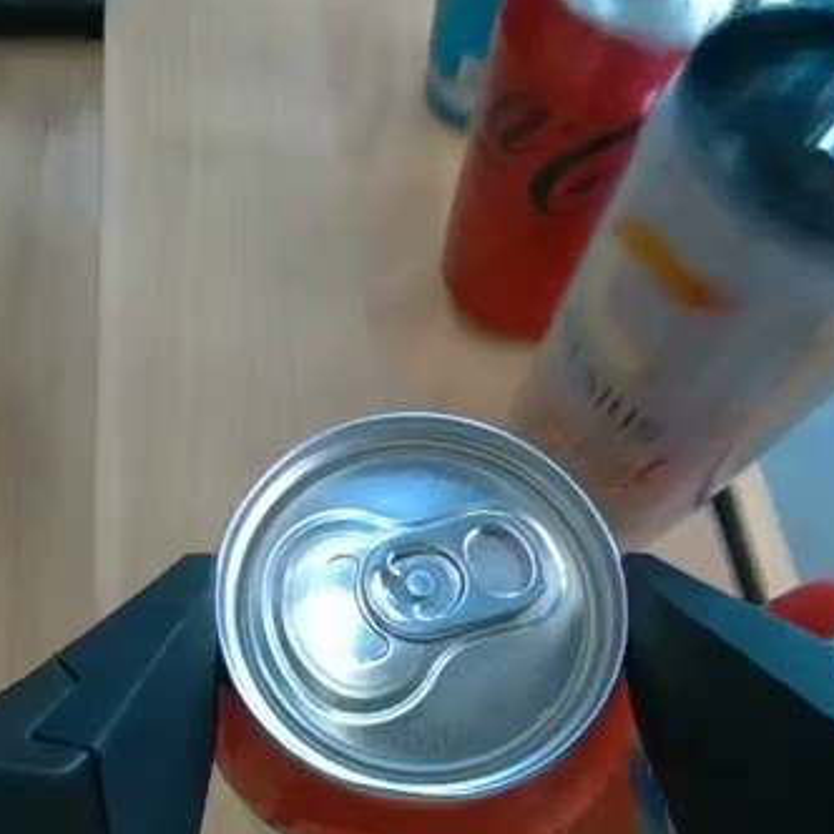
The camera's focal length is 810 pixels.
Trimming the picture from its right side, which would disappear sooner: the orange can located at (x=425, y=654) or the pale can located at (x=747, y=247)?
The pale can.

Viewed from the camera, which direction does the pale can located at (x=747, y=247) move if it trades places with the orange can located at (x=425, y=654): left or right?
Left.

If the image is read out row by row starting from the top, is the orange can located at (x=425, y=654) reached after the pale can located at (x=747, y=247)?
Yes.

